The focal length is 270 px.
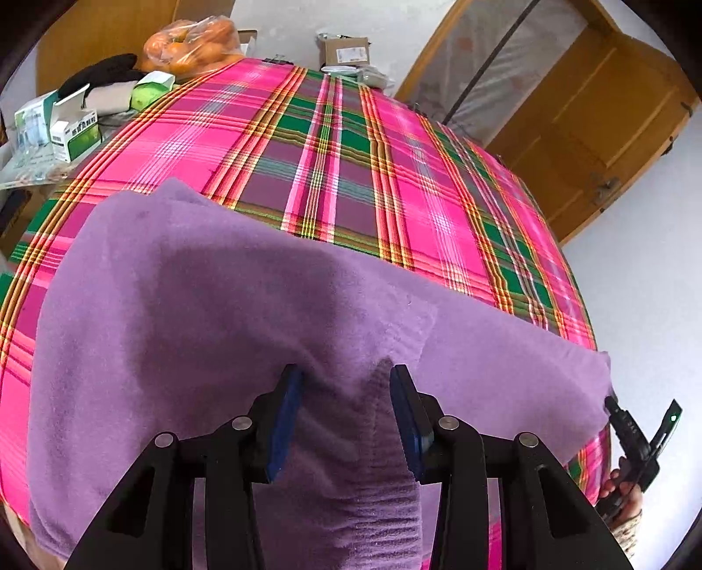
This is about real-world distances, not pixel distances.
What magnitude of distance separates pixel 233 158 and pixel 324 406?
21.4 cm

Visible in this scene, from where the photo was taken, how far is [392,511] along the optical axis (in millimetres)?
97

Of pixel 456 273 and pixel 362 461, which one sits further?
pixel 456 273

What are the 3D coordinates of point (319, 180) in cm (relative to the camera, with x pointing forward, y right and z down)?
(22.3, -2.7, -10.7)

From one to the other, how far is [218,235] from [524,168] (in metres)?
1.69

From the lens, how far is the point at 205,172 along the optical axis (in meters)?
0.18

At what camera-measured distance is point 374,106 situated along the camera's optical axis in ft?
1.28

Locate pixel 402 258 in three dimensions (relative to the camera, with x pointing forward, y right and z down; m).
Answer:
(0.213, 0.043, -0.034)

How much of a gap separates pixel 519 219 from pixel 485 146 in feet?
5.57

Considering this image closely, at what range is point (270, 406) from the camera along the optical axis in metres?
0.09

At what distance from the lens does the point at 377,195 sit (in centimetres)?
24.3

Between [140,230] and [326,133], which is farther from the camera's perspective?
[326,133]

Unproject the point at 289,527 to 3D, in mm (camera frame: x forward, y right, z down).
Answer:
(84, -26, 96)

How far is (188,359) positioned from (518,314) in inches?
11.42

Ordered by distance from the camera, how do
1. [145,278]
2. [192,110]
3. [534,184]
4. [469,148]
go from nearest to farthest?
[145,278] → [192,110] → [469,148] → [534,184]

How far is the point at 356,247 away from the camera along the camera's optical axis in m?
0.20

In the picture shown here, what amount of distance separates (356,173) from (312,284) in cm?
16.9

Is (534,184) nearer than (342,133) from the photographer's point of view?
No

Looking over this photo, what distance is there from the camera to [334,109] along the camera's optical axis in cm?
31.6

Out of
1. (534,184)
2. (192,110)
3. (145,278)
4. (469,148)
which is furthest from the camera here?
(534,184)

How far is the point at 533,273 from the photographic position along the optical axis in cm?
31.2

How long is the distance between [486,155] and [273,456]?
69.6 centimetres

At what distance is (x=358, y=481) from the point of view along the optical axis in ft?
0.33
